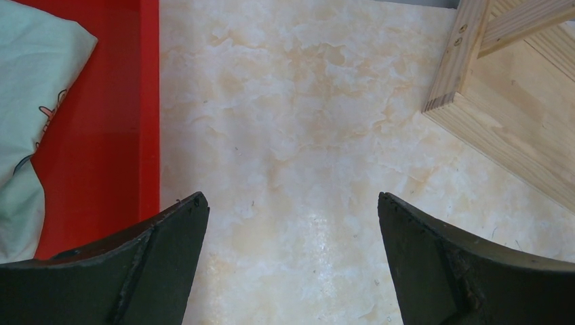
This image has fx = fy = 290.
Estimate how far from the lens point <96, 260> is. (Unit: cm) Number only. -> 7
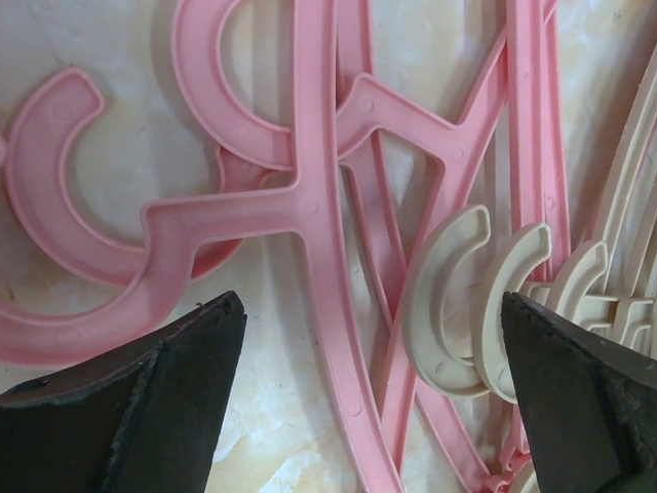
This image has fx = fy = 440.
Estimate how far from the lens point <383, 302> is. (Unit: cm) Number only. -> 20
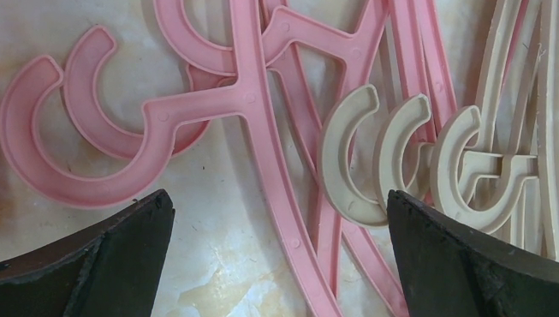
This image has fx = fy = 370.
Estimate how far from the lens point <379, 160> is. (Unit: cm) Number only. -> 19
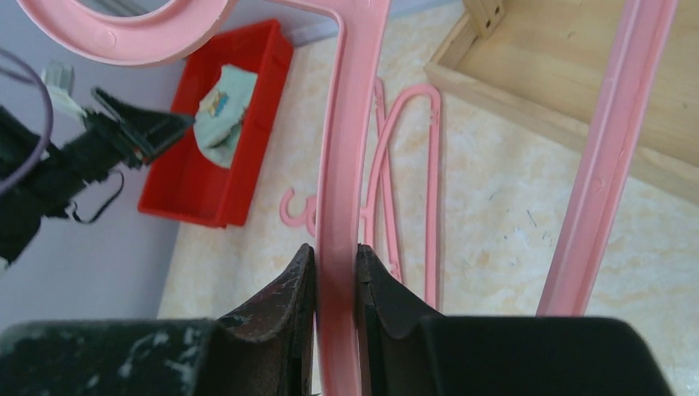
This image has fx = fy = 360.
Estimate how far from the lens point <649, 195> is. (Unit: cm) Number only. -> 39
